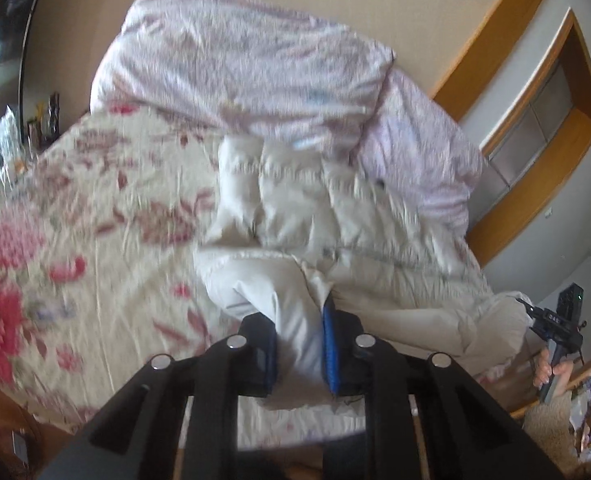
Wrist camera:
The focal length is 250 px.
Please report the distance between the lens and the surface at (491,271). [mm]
In this image, the depth of the surface at (491,271) is roughly 1582 millimetres.
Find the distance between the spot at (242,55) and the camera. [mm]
The range from the camera to the spot at (242,55) is 417 millimetres.
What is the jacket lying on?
A bed with a floral sheet
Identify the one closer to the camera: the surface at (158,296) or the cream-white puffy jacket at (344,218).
Between the cream-white puffy jacket at (344,218) and the surface at (158,296), the nearer to the camera turns out to be the surface at (158,296).
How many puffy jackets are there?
One
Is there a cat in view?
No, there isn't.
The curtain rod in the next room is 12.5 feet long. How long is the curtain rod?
12.5 feet
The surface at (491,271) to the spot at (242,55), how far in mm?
distance from the surface at (491,271) to the spot at (242,55) is roughly 2189 millimetres
